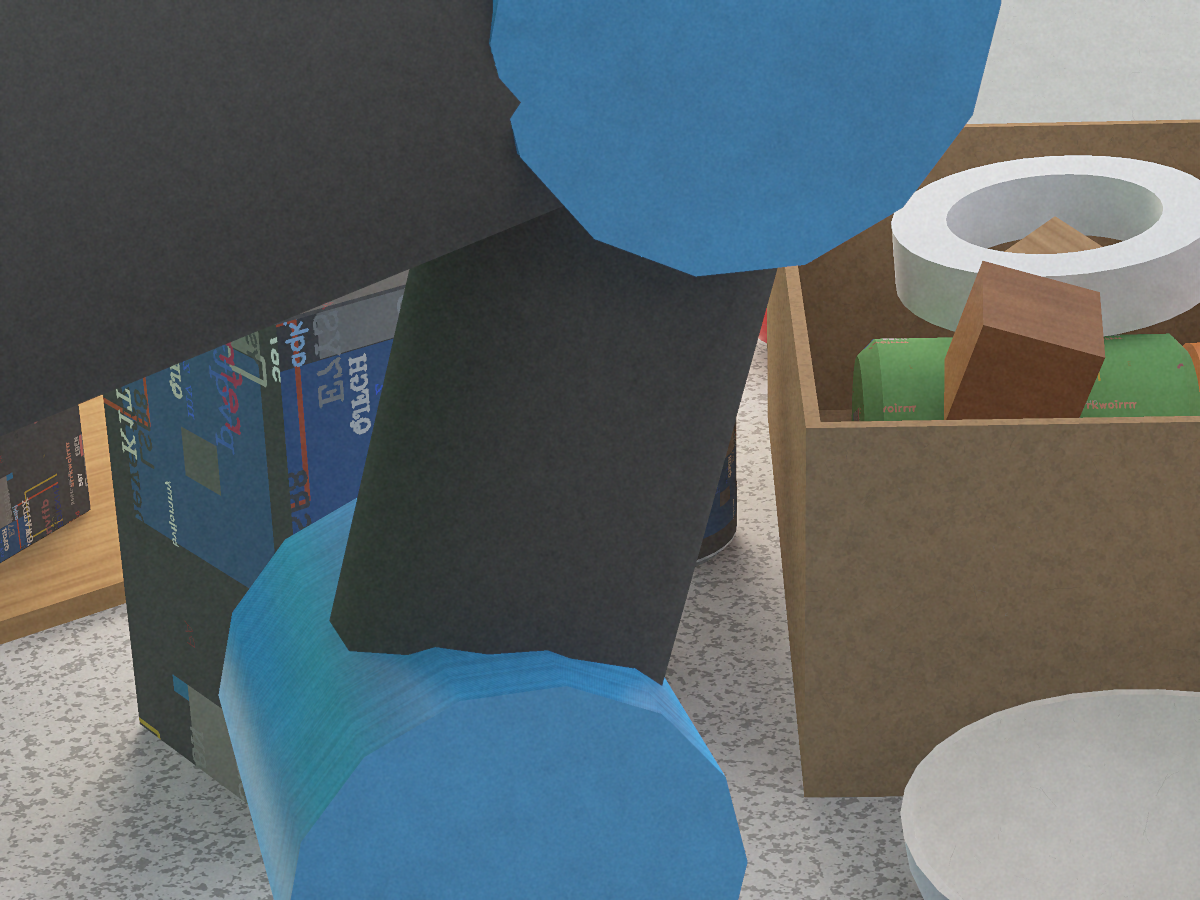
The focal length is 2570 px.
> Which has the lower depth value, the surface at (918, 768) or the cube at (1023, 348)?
The surface at (918, 768).
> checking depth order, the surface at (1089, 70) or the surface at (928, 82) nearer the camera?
The surface at (928, 82).
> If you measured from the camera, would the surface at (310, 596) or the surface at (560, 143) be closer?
The surface at (560, 143).
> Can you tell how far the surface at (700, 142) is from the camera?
19.5 in.
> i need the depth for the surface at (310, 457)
27.6 in.
